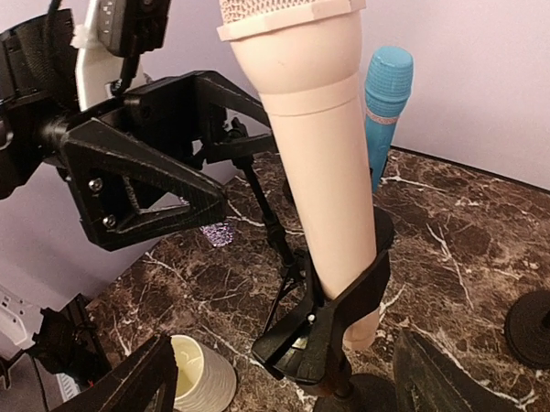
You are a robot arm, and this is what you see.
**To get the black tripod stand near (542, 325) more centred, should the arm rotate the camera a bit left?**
no

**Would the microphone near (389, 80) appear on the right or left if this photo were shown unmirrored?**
right

